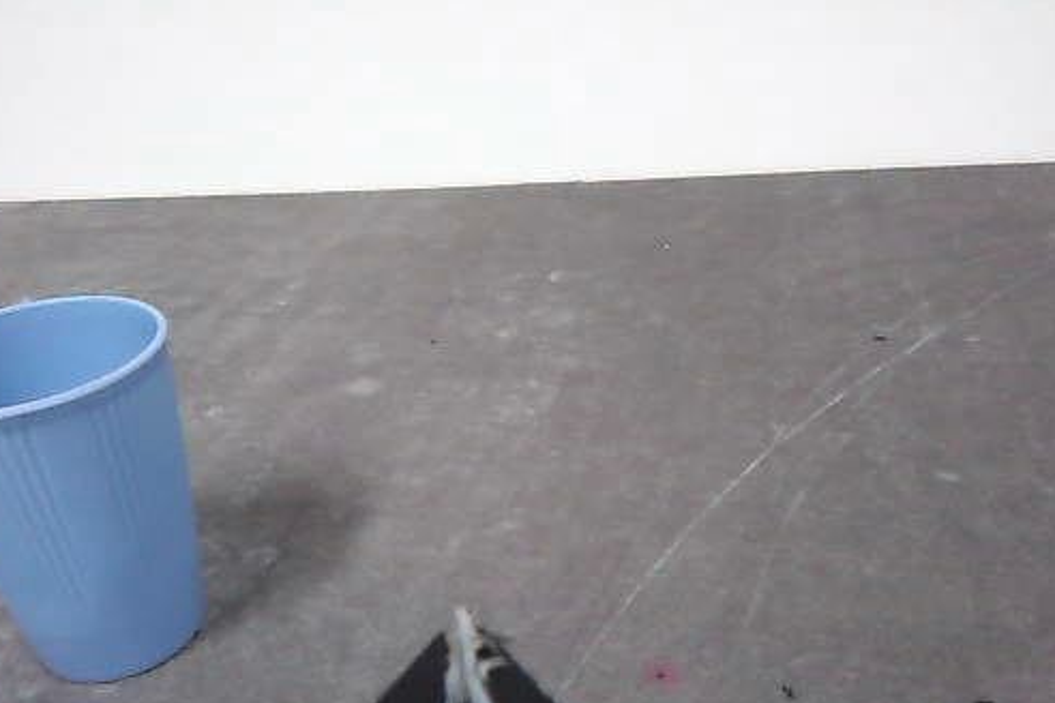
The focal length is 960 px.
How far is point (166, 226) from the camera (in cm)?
73.9
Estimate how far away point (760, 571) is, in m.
0.330
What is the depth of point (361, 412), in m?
0.458
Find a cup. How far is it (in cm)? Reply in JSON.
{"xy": [52, 483], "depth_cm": 26.6}
